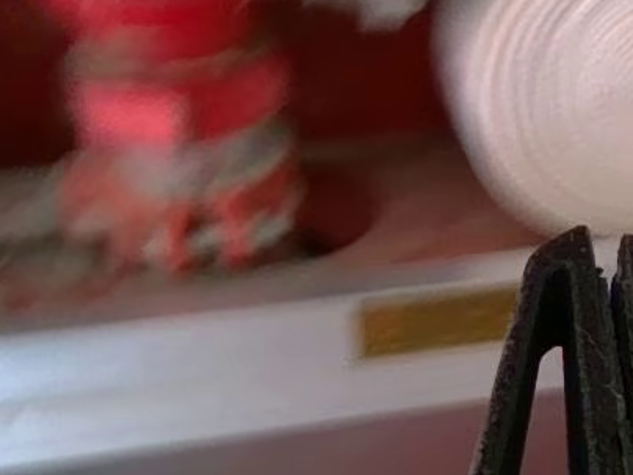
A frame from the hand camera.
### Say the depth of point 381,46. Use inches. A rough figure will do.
23 in

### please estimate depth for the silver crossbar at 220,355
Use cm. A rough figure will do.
48 cm

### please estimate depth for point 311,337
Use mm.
479 mm

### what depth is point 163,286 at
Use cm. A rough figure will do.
50 cm

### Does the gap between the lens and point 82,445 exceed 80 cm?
no

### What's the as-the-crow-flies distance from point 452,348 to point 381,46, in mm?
190 mm

